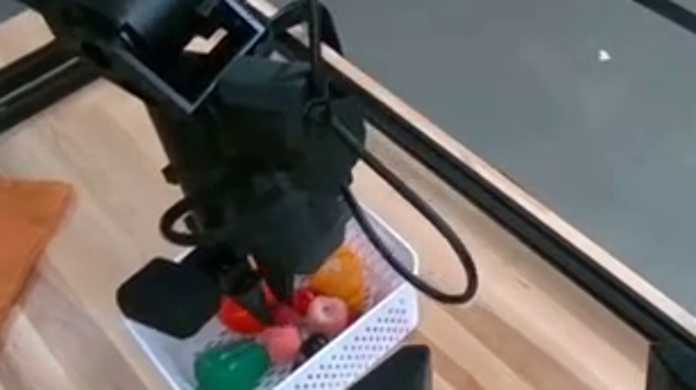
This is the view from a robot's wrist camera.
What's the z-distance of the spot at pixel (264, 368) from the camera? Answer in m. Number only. 0.599
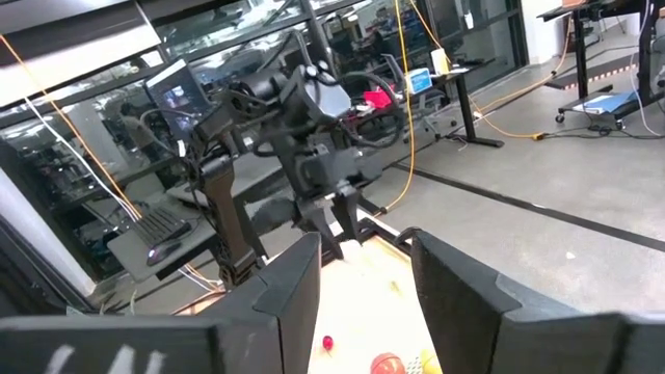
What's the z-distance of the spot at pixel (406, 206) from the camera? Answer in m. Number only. 2.797
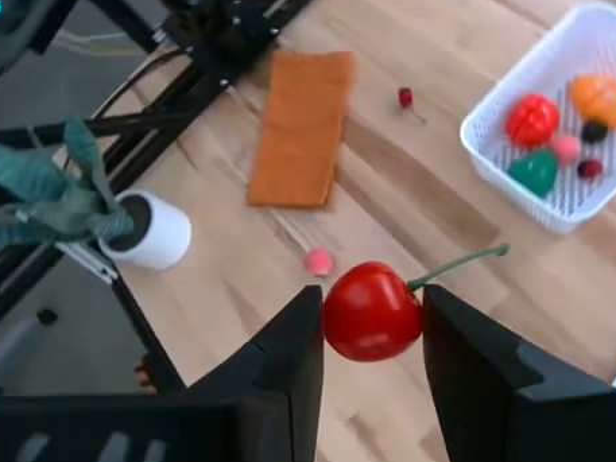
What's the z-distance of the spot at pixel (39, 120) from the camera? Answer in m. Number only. 2.292
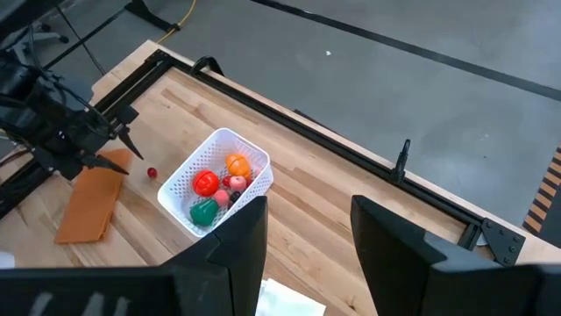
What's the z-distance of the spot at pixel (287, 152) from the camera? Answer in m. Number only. 0.634
